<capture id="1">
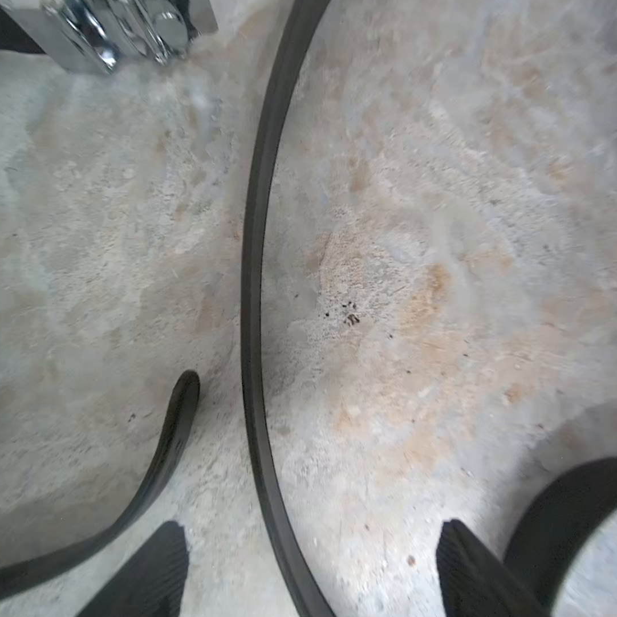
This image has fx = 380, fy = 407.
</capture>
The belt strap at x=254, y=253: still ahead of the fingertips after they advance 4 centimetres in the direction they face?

yep

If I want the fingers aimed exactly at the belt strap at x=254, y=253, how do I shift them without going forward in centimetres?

2.8 centimetres left, then 3.3 centimetres up

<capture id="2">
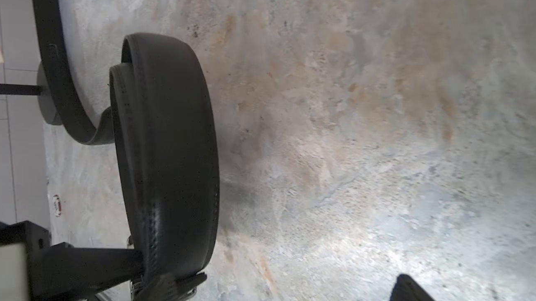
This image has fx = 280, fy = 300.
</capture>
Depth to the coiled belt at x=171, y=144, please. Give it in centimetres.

around 14.9 centimetres

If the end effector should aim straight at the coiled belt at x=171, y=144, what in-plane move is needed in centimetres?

6.0 centimetres left, then 1.3 centimetres up

